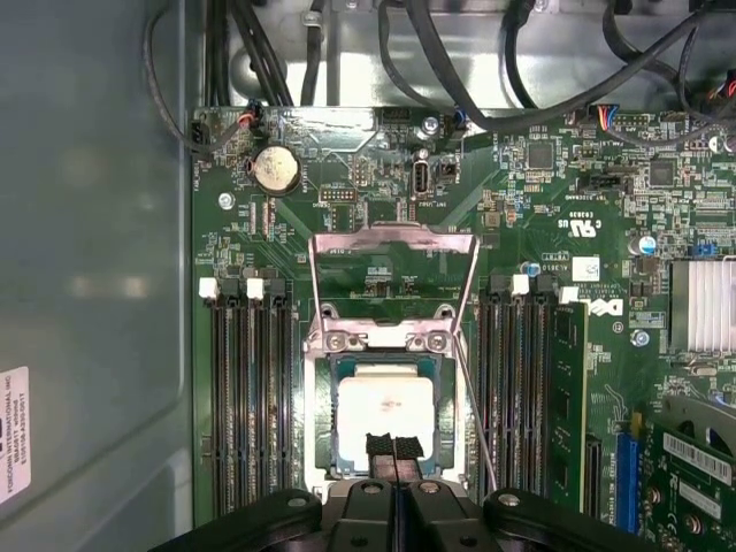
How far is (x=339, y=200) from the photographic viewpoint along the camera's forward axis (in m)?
0.215

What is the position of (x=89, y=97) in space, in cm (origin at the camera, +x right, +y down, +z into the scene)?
(-8.6, -5.7, 13.9)

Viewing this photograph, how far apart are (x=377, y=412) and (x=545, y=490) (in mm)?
90

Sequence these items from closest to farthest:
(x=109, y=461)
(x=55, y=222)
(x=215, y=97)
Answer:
(x=55, y=222), (x=109, y=461), (x=215, y=97)

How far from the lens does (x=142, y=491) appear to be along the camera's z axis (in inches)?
6.83

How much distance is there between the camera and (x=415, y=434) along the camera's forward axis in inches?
8.05

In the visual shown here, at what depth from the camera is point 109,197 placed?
0.495ft

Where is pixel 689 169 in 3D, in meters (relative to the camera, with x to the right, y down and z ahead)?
(0.155, -0.054, 0.216)

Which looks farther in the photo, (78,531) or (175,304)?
(175,304)

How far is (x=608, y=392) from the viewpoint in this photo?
0.716 feet

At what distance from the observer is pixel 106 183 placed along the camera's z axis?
149 millimetres

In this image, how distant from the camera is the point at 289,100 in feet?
0.738

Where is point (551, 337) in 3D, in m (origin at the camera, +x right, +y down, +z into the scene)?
(0.085, 0.026, 0.211)

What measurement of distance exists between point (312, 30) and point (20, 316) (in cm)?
18.6

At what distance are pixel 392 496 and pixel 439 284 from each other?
0.398 feet

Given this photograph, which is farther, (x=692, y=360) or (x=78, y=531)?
(x=692, y=360)

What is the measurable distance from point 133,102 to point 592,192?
0.201m

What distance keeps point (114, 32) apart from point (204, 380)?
145 mm

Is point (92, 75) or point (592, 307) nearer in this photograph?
point (92, 75)

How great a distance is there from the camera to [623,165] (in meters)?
0.216

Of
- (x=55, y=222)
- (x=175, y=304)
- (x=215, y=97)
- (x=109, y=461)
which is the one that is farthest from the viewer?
(x=215, y=97)

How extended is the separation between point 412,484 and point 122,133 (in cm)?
14.9

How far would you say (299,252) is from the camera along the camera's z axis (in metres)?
0.215
